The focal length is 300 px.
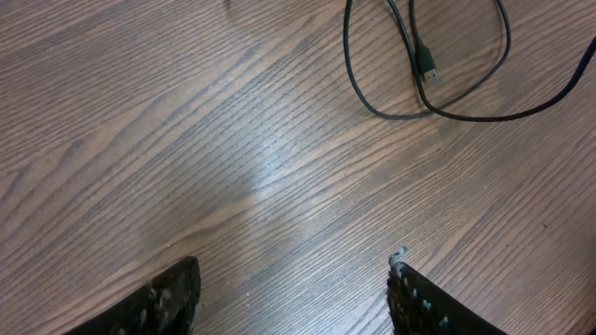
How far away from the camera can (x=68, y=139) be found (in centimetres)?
26.6

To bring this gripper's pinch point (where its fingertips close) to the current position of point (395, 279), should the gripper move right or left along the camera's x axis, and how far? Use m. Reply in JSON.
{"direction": "right", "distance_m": 0.030}

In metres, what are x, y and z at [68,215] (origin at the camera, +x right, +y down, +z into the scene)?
(-0.203, 0.042, 0.264)

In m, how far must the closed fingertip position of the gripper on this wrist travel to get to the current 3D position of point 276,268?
0.21

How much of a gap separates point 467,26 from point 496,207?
0.21 m

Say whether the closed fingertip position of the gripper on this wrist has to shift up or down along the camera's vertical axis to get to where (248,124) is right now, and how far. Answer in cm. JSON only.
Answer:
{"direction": "up", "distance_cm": 7.7}

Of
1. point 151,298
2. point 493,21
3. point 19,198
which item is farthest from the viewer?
point 493,21

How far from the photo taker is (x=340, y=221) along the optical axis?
1.019 ft

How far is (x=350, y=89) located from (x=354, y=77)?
14 millimetres

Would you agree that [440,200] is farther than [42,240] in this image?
Yes

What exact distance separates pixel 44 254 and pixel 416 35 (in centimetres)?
42.1

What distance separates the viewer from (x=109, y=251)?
10.57 inches

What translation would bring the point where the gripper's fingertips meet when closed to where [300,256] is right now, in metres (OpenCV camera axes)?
(0.002, 0.054, 0.206)

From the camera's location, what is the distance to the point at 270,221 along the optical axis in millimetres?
297

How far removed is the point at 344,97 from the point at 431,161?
12.1 cm

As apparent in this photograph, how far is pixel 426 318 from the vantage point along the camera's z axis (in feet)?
0.23

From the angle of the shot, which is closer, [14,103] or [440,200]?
[14,103]

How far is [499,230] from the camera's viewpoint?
0.35 m

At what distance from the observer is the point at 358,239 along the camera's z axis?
1.029 feet

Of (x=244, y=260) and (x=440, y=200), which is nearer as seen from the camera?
(x=244, y=260)

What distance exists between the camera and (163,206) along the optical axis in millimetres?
279

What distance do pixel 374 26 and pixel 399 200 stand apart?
19.1 cm

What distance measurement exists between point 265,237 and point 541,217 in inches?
12.95

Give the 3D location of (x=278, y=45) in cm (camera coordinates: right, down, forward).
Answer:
(-2.1, -12.5, 30.6)

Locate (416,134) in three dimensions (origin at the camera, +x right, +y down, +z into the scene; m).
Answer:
(0.129, -0.037, 0.331)

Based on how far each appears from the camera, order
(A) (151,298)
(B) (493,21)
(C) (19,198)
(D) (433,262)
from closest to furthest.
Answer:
(A) (151,298) < (C) (19,198) < (D) (433,262) < (B) (493,21)

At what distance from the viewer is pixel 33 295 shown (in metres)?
0.26
